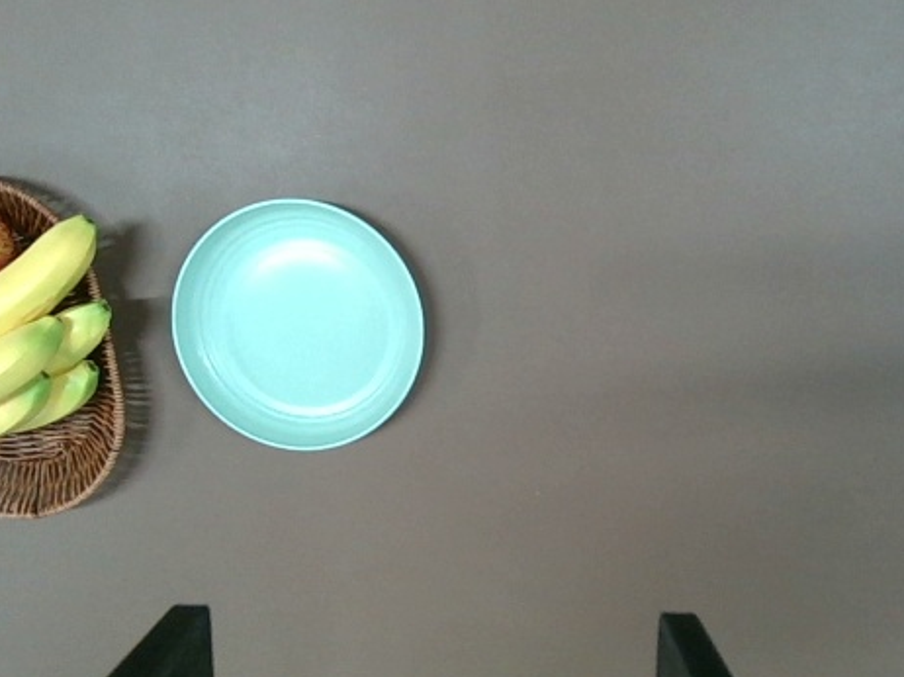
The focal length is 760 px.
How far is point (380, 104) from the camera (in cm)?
57.2
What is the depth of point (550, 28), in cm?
55.5
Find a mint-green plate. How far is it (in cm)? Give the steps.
Location: (298, 323)
Edge pixels: (206, 233), (390, 417)
Size in the image = sqrt((390 - 206)**2 + (417 - 233)**2) = 260 px
Real size ~ 20.0 cm
Depth = focal length * real size / size in the image = 760 * 20.0 / 260 = 58.5 cm
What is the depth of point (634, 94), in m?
0.563
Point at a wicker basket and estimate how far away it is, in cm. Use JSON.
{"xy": [28, 468], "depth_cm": 64.2}
